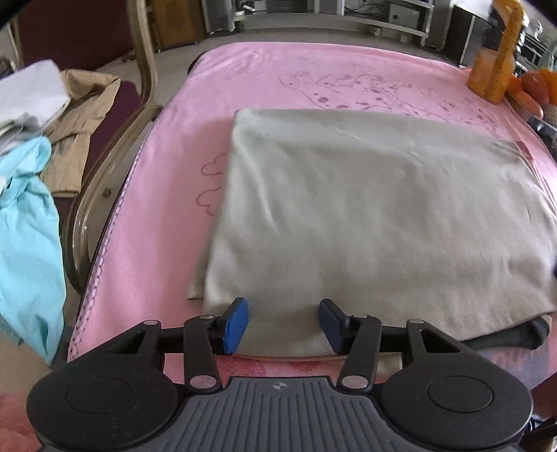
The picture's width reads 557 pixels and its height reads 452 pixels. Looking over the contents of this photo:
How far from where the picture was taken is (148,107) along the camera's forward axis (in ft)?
0.99

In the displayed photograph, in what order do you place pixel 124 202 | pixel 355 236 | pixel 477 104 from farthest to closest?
pixel 477 104, pixel 124 202, pixel 355 236

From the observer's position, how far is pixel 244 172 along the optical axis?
8.40 inches

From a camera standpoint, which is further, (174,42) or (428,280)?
(174,42)

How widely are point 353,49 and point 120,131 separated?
0.47 meters

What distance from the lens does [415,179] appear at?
212 mm

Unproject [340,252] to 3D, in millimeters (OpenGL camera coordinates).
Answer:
(41, -6, -174)

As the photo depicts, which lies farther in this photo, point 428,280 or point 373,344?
point 428,280

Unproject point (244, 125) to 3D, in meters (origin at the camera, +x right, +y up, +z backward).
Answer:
(-0.038, 0.126, -0.252)

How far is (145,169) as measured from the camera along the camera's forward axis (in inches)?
9.60

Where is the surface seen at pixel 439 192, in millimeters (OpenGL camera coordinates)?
(147, 48, -205)

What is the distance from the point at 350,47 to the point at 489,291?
534 mm

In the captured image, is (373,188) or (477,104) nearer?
(373,188)

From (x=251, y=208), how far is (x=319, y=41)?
1.97m

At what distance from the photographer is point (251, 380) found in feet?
0.20

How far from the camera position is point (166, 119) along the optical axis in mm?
293

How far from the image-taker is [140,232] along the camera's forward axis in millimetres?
203

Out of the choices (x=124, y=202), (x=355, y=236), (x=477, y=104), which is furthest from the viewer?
(x=477, y=104)

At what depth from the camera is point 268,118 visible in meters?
0.26

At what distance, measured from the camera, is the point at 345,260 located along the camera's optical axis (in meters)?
0.17

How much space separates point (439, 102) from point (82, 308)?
53.8 centimetres

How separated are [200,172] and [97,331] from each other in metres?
0.17

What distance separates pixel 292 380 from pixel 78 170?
273 millimetres
